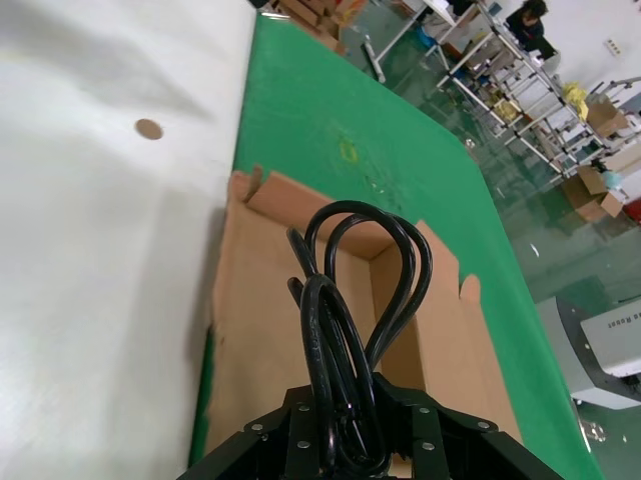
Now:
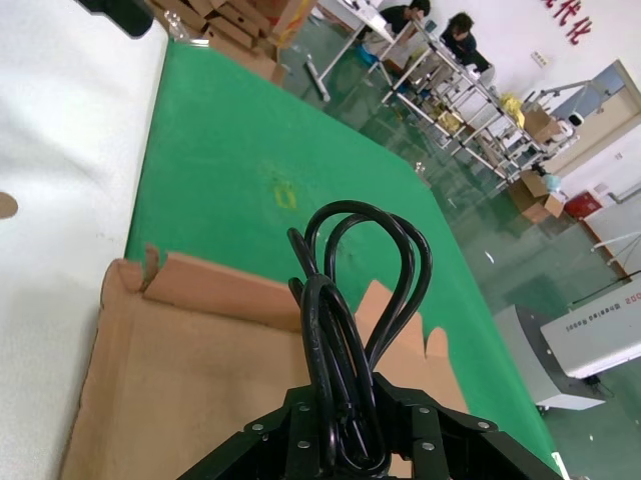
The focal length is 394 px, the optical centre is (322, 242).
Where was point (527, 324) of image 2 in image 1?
[566, 317]
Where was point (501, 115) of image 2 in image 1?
[562, 106]
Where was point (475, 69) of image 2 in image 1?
[538, 56]
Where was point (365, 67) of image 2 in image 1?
[422, 50]
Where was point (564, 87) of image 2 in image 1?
[637, 79]
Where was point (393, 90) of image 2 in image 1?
[449, 75]
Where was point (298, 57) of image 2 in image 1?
[357, 37]
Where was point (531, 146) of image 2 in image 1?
[593, 140]
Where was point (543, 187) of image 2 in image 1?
[601, 184]
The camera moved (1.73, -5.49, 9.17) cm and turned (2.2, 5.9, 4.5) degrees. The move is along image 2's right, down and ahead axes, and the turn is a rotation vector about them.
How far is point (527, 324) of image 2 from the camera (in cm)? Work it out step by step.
In image 1: (566, 317)
Lens distortion: small
With the camera's turn undone = (566, 317) rotated by (-2.2, -5.9, -4.5) degrees = (520, 311)
Parallax in y = 311 - 324 = -13 px
Pixels from centre = 311 - 242 = 69 px
Depth = (focal length * move down - pixels from centre * move ahead) / parallax = (394 * (-5.49) - 69 * 9.17) / (-13) = (-2163.06 - 632.73) / (-13) = -2795.79 / (-13) = 215.1 cm
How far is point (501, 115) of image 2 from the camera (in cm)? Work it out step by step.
In image 1: (562, 106)
Lens distortion: small
With the camera's turn undone = (562, 106) rotated by (-2.2, -5.9, -4.5) degrees = (497, 114)
Parallax in x = 497 - 501 = -4 px, too small to triangulate
Depth ~ 430.4 cm
